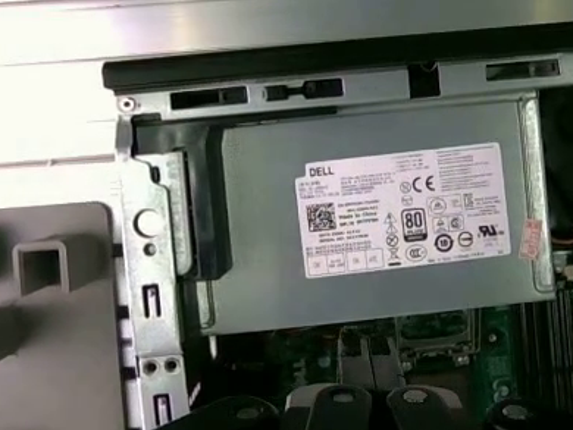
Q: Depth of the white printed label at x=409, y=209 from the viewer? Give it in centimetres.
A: 21.7 centimetres
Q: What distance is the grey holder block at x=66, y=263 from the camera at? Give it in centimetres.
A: 32.5 centimetres
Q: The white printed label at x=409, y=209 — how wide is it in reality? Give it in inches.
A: 1.7 inches
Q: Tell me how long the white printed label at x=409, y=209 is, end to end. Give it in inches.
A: 3.0 inches
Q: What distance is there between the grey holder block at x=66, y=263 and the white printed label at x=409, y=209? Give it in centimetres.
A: 21.3 centimetres
